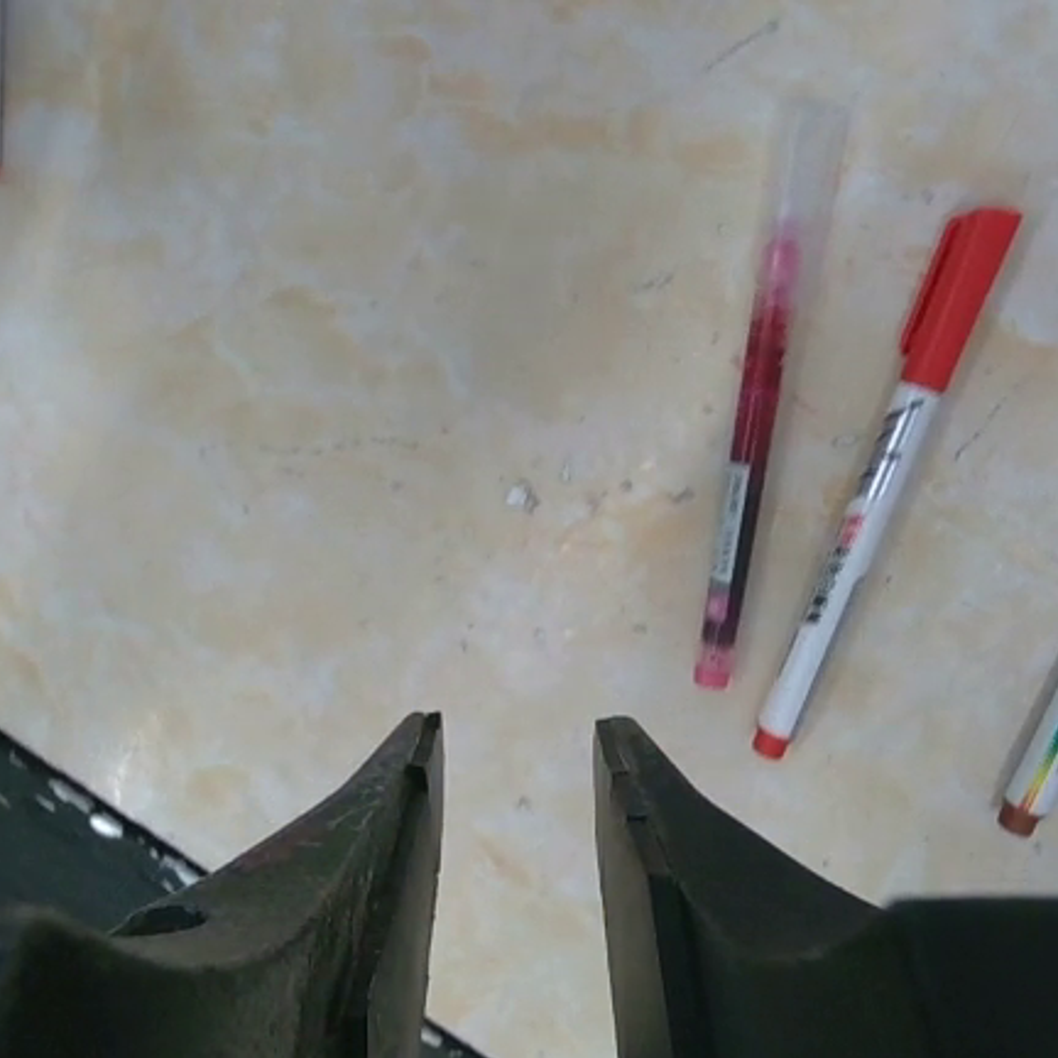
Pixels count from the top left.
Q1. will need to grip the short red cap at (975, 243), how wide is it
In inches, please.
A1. 0.6 inches.

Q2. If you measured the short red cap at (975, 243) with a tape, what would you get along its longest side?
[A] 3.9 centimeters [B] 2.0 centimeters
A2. [A] 3.9 centimeters

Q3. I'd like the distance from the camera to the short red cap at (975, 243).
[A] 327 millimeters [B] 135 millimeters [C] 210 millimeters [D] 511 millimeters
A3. [C] 210 millimeters

